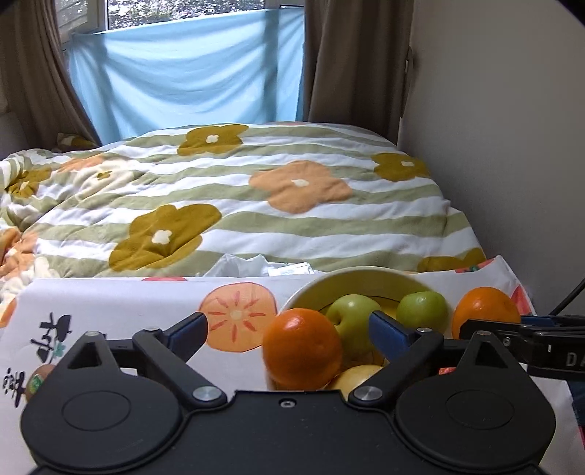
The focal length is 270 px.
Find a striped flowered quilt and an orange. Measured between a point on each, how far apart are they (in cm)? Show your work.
Striped flowered quilt: pixel (332, 197), depth ≈ 74.7 cm
Orange: pixel (301, 344), depth ≈ 17.5 cm
Offset in the image plane ≈ 24.7 cm
Depth offset = 74.7 − 17.5 = 57.2 cm
Distance = √(offset in the image plane² + depth offset²) = √(24.7² + 57.2²) = 62.3 cm
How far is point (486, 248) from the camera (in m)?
0.780
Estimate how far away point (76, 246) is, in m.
0.602
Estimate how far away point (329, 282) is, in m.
0.262
